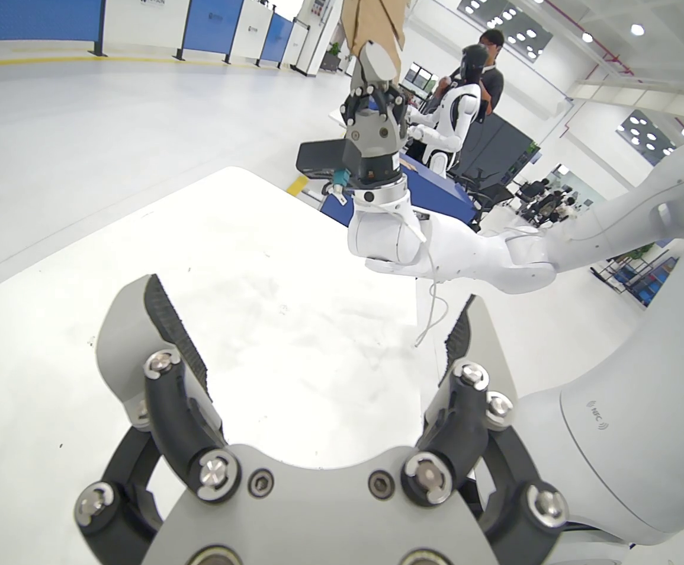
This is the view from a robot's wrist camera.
Prompt: Tell me how far into the scene the surface at (517, 331) sits, measured from the camera. Tell me briefly.
Response: Its depth is about 282.7cm.

Prompt: Of the surface at (29, 207) and the surface at (523, 424), which sits deeper in the scene? Tell me briefly.
Response: The surface at (29, 207).

Prompt: What's the distance from my viewpoint to the surface at (556, 50)? Tell me briefly.
Response: It's roughly 564.0cm from the lens.

